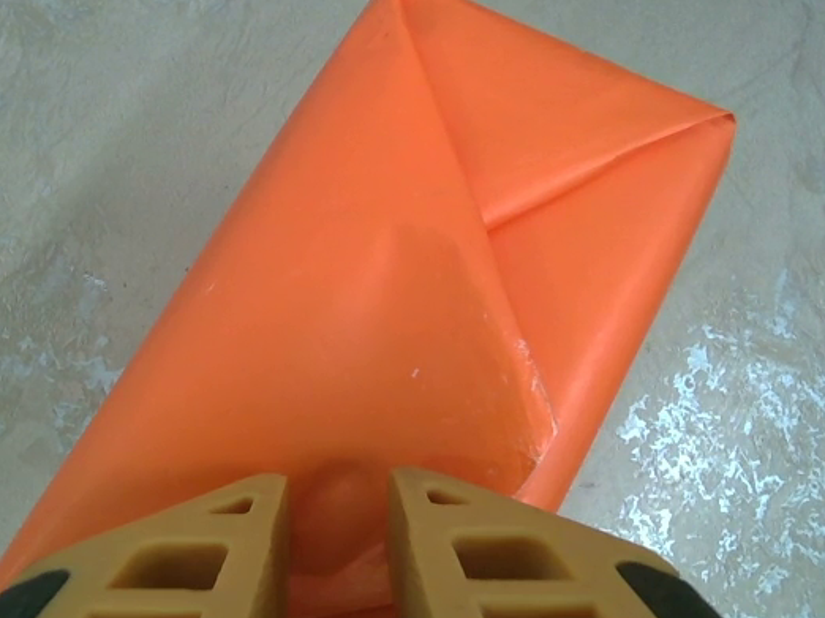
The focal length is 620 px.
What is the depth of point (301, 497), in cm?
9.0
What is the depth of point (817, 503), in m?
0.230
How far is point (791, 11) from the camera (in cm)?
27.5
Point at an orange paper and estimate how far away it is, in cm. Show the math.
Position in the image: (435, 275)
Edge pixels: (197, 262), (559, 499)
Size in pixels = sqrt((559 - 197)^2 + (499 - 262)^2) = 433 px
Real size ≈ 6.8 cm
Depth = focal length * real size / size in pixels = 620 * 6.8 / 433 = 9.7 cm
